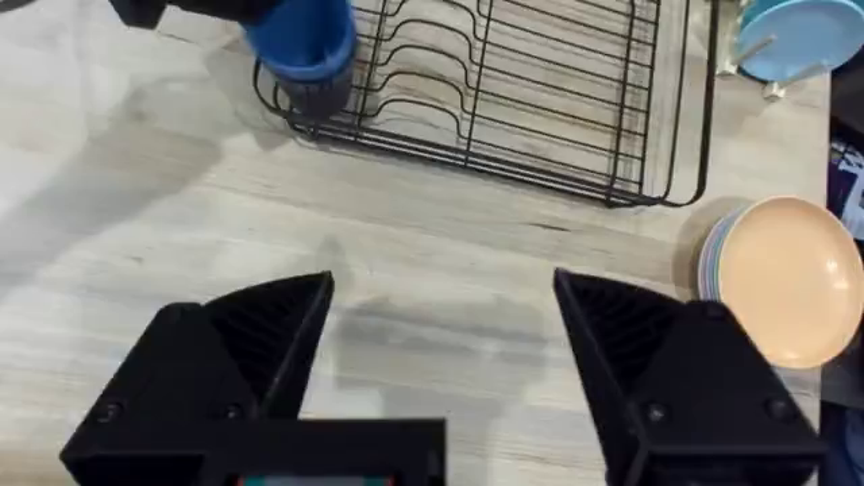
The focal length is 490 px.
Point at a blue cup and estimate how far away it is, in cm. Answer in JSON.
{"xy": [301, 38], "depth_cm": 39.3}
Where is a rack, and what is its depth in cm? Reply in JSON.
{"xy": [547, 93], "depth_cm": 53.5}
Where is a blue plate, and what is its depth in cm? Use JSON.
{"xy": [814, 26], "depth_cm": 51.1}
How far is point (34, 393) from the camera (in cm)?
40.6
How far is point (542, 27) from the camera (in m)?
0.546
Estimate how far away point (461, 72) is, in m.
0.520
